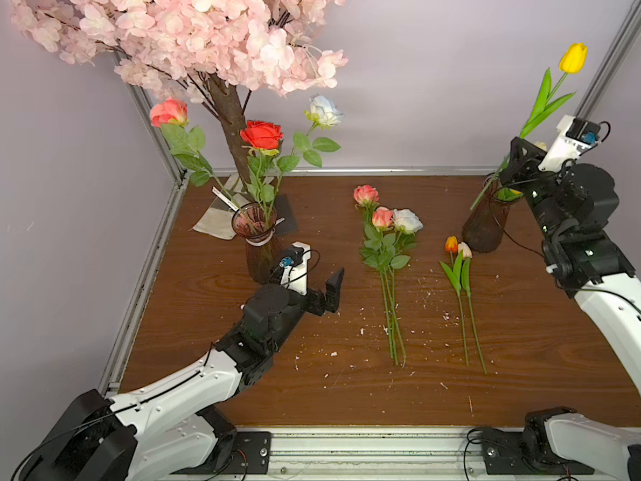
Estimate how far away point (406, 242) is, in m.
1.051
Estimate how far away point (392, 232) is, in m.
1.071
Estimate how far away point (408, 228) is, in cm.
105.4
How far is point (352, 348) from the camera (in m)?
0.884
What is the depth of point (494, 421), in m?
0.791
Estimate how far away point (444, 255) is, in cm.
103.3
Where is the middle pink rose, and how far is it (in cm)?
(382, 218), 105.5 cm
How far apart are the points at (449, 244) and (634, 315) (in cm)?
57.0
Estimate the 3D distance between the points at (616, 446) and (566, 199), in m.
0.316
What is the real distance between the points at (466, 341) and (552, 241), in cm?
42.8
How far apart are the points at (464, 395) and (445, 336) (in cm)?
12.6
